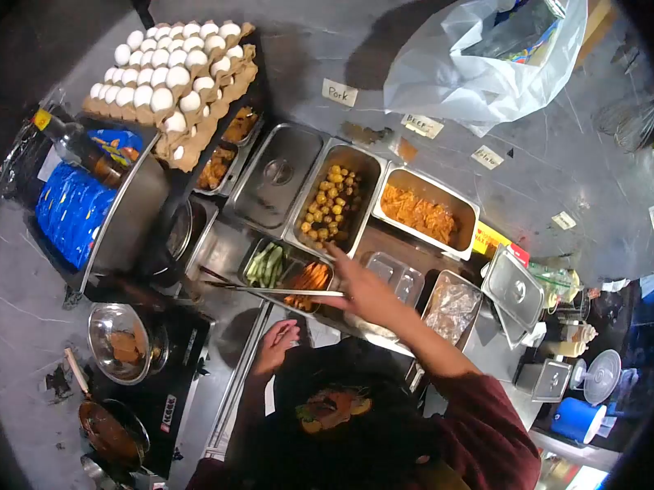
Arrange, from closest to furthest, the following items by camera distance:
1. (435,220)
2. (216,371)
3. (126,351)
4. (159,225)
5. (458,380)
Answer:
(458,380)
(159,225)
(126,351)
(216,371)
(435,220)

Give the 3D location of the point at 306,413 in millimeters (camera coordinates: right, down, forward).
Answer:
(-27, 264, 327)

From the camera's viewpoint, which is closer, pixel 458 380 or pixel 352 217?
pixel 458 380

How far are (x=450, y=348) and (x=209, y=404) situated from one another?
704mm

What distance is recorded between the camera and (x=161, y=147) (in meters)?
0.32

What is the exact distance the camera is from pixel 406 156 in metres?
0.64

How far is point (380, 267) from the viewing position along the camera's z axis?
2.268ft

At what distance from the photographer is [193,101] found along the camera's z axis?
12.39 inches

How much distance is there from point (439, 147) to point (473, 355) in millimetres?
720

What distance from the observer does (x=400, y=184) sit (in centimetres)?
74.0

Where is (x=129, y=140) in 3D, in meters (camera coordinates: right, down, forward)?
(-0.285, -0.151, 0.255)

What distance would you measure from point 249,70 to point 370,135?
0.34 metres

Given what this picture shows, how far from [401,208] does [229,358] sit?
2.264 feet

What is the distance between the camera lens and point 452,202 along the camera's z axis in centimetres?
70.5

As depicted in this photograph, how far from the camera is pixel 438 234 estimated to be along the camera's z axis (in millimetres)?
725

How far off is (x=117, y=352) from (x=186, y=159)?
548mm

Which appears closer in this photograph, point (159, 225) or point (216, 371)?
point (159, 225)

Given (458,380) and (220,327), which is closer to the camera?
(458,380)

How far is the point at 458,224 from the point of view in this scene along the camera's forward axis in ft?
2.40

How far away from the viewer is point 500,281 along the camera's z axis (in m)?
0.63

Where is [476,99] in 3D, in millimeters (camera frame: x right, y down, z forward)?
(149, -137, 180)

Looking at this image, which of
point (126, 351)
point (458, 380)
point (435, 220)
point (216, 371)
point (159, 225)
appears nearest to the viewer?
point (458, 380)

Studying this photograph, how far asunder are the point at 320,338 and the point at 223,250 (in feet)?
3.09
